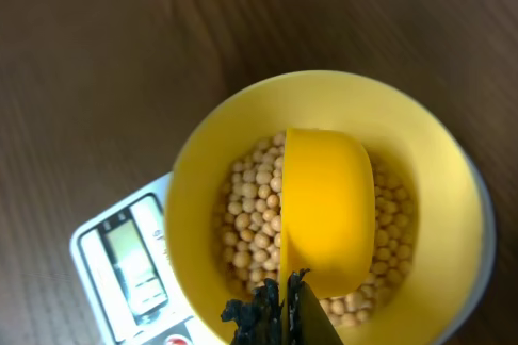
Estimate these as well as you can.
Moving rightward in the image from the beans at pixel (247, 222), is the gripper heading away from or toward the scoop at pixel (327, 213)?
toward
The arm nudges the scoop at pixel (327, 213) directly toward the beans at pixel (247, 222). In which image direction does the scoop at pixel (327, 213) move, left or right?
left
